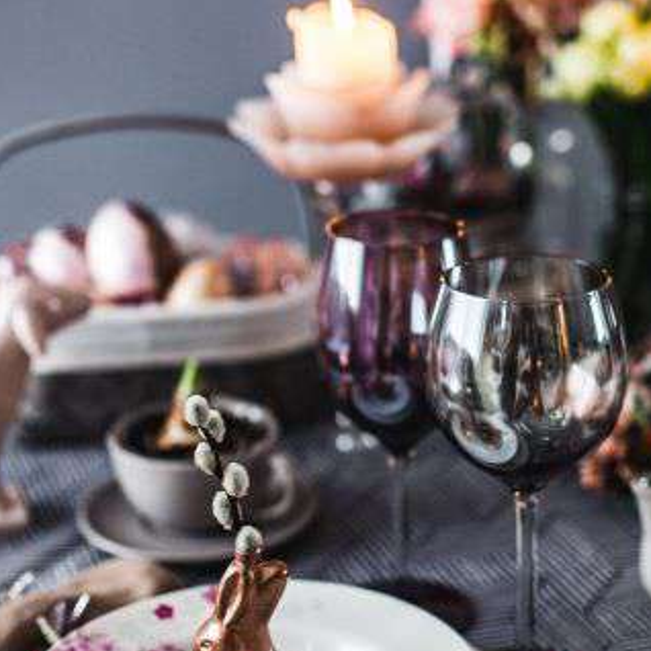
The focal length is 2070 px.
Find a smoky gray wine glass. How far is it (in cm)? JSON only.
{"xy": [529, 410], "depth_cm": 100.4}
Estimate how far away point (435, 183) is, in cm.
155.2
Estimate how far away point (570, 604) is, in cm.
119.1
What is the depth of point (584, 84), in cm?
150.4
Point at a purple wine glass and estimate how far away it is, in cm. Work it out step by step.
Position in the image: (387, 353)
Opposite edges: (375, 213), (412, 602)
Size in pixels = sqrt((412 - 375)^2 + (602 - 213)^2) = 391 px
Physical size ≈ 21.0 cm
Depth = focal length * physical size / size in pixels = 2070 * 21.0 / 391 = 111.2 cm
